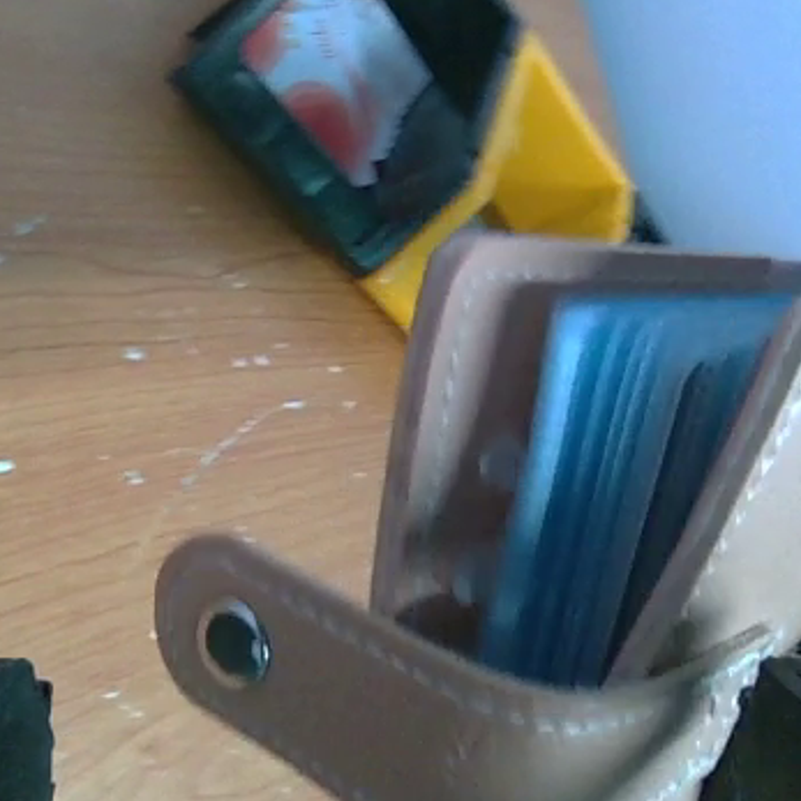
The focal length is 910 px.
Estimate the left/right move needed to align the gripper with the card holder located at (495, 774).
1 centimetre to the right.

